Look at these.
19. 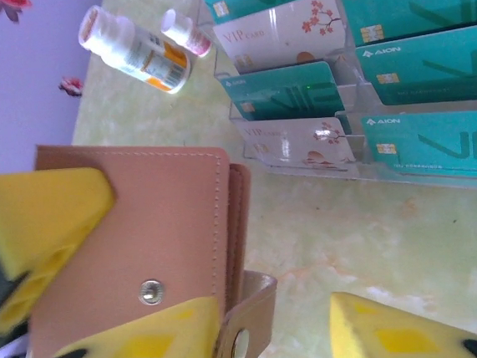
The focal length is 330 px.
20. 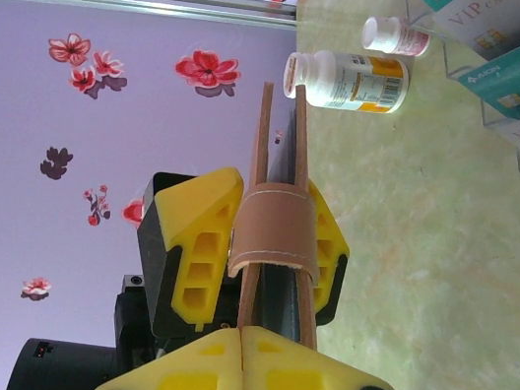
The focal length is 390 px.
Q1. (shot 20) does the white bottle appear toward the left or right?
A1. right

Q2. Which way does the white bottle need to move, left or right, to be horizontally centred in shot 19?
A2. right

